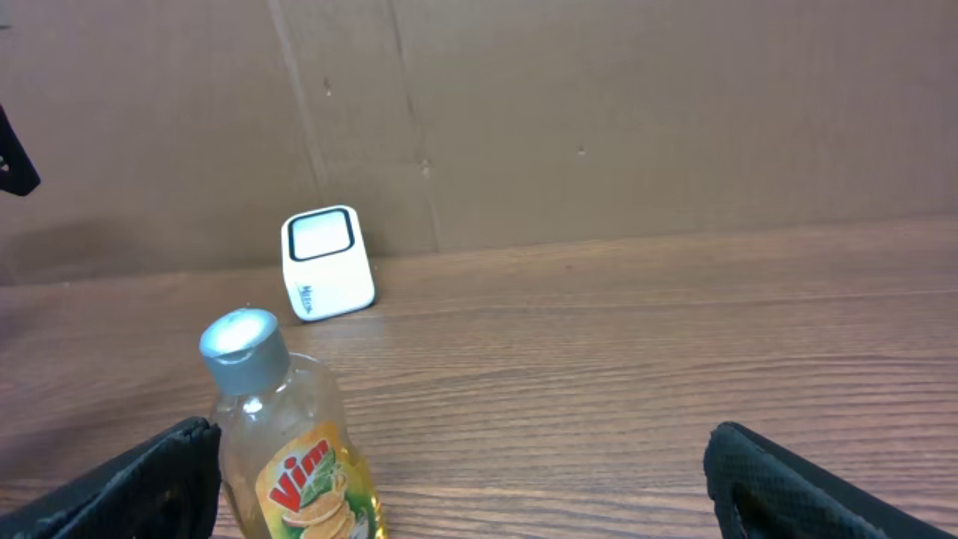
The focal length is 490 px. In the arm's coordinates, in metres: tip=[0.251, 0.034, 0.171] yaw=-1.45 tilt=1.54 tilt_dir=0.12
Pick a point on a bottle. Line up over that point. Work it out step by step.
Bottle: at (294, 469)
Going straight down, the gripper lands: below the image
Gap right in the image ≈ -0.093 m
Gap up in the image ≈ 0.080 m
Image right, in the arm's axes = (cos(yaw), sin(yaw)) = (cos(-1.45), sin(-1.45)) = (0.121, -0.993)
Image up, in the arm's axes = (-sin(yaw), cos(yaw)) = (0.993, 0.121)
Move = gap right * image right + gap up * image up = -0.093 * (0.121, -0.993) + 0.080 * (0.993, 0.121) = (0.068, 0.102) m
Target = tip + move = (0.251, 0.034) + (0.068, 0.102) = (0.319, 0.136) m
Length of the move = sqrt(0.068^2 + 0.102^2) = 0.123 m
Lined up before the move (within 0.02 m)? 0.123 >= 0.02, so no
